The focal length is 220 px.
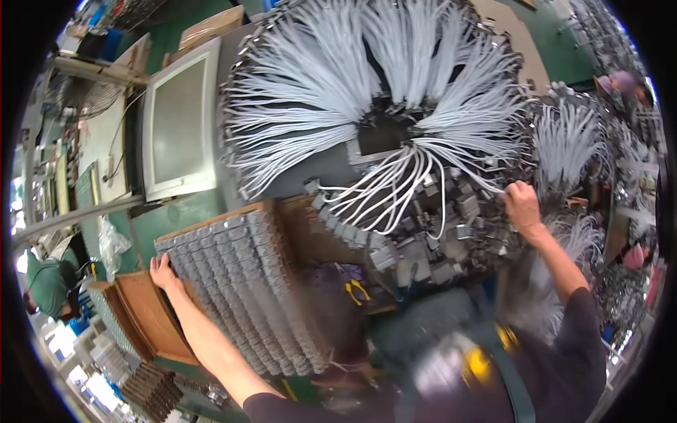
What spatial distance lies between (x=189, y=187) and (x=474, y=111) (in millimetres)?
826

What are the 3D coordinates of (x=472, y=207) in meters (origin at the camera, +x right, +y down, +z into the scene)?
(0.322, -0.005, 0.474)

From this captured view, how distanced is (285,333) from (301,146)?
46.0 cm

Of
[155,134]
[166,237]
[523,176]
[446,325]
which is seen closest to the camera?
[446,325]

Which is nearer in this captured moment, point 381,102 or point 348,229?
point 348,229

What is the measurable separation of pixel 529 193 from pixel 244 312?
0.723m

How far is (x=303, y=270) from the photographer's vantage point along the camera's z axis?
55.0 centimetres

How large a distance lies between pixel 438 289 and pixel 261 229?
0.498m

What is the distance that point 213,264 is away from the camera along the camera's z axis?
433 mm

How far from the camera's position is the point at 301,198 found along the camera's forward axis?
0.557 m

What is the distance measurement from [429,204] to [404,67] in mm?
352

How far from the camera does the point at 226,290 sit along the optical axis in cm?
44.3

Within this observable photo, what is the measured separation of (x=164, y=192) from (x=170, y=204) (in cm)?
6.6

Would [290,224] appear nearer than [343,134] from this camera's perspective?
No

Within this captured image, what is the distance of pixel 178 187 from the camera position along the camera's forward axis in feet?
1.845

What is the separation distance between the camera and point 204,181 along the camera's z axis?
1.820 feet

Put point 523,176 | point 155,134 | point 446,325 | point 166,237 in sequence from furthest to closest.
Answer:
point 155,134 > point 523,176 > point 166,237 > point 446,325

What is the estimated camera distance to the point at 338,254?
587 millimetres

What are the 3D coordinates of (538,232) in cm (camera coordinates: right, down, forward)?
(39.9, 4.8, 30.8)

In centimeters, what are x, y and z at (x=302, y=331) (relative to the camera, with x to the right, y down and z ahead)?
(-10.2, 30.2, 47.0)

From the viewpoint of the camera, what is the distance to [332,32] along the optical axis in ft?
1.160

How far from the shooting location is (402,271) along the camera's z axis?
51.8 cm

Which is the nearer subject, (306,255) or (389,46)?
(389,46)
